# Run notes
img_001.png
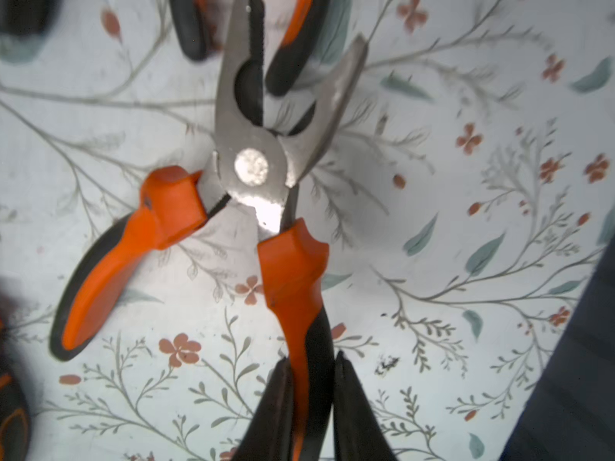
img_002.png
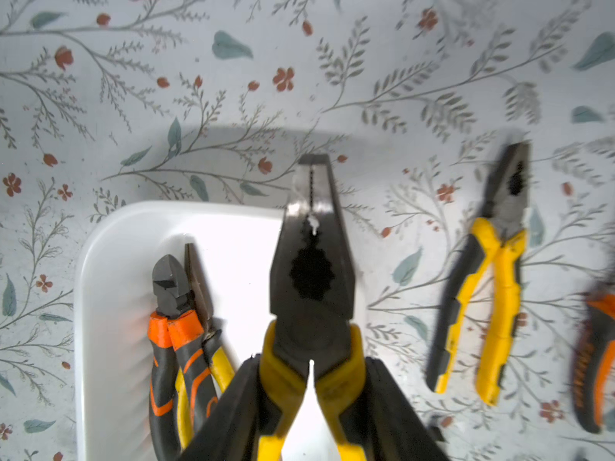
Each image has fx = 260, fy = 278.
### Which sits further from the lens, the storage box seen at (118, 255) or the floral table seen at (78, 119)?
the floral table

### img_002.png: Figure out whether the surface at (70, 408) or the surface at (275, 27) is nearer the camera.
the surface at (275, 27)

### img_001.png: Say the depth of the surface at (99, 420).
roughly 13.9 cm

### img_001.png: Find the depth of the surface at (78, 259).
roughly 11.5 cm

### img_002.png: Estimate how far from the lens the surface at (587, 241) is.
roughly 18.2 cm

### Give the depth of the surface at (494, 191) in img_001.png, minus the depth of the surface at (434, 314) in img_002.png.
-5.5 cm

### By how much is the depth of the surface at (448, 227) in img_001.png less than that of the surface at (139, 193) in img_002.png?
6.7 cm

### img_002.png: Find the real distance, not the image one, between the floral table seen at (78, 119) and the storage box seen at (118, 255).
roughly 12.3 cm

